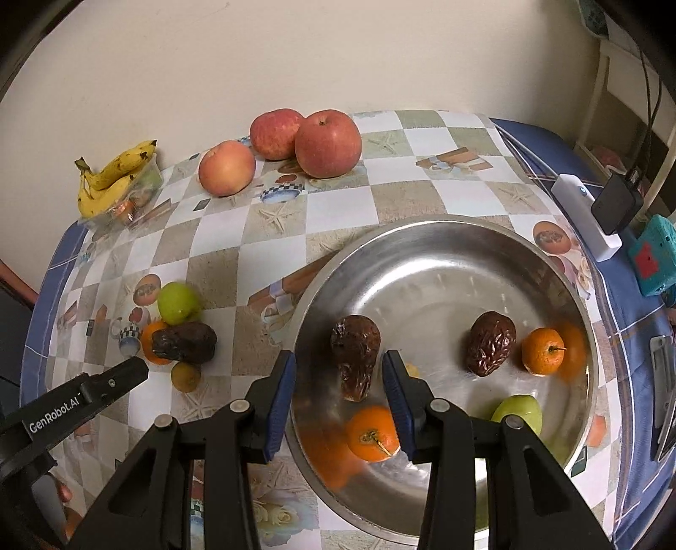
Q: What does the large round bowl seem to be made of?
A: It seems to be made of shiny metal, probably stainless steel.
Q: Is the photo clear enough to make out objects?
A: Yes, the photo is reasonably sharp and the main objects are easy to make out.
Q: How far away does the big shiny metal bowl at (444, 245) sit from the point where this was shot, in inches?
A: Approximately 7.5 inches.
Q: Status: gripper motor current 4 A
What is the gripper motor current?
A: The gripper motor current is 4 A.
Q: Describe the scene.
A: A table with a checked, patterned cloth holds a large round bowl and various fruits, with some in the bowl and others on the cloth. Bananas sit in a small container at the back left, near some large reddish fruits. Black gripper parts reach in from the bottom, and a white power strip lies on the right.
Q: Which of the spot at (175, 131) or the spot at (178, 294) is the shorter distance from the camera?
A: The spot at (178, 294).
